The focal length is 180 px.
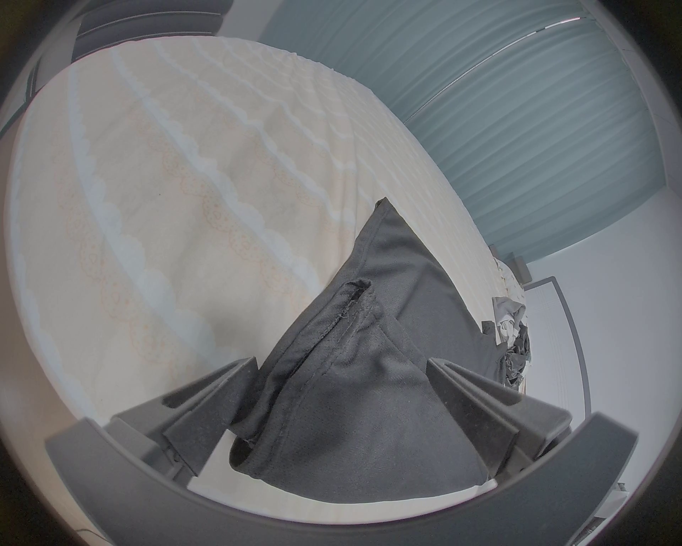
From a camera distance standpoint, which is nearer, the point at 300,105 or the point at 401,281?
the point at 401,281

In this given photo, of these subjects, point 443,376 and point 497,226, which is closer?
point 443,376

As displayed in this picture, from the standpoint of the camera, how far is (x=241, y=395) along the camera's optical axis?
72mm

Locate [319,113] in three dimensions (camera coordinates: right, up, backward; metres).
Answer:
(-0.031, 0.262, -0.242)

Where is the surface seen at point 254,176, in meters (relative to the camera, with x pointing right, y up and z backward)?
(-0.069, 0.080, -0.133)

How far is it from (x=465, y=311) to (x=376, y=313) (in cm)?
26.1

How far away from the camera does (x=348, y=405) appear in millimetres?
104

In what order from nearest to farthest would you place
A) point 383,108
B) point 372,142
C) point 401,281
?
point 401,281
point 372,142
point 383,108

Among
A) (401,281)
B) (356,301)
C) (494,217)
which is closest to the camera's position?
(356,301)

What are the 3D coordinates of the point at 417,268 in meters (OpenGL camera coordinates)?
(0.103, 0.007, -0.229)

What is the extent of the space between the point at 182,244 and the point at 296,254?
75 mm

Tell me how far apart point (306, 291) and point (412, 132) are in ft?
5.361

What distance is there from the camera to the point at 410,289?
198 millimetres

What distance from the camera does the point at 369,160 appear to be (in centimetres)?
28.3

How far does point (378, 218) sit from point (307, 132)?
0.483 feet

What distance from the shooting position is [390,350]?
14.1 cm

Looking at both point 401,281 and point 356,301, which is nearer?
point 356,301

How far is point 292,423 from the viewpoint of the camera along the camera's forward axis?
0.083 meters

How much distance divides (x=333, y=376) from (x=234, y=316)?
0.229 feet

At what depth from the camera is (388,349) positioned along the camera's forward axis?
14.1 centimetres

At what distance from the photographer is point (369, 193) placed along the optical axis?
23.7 cm

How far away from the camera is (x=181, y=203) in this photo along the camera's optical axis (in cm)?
8.9

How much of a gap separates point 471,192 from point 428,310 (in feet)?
5.327
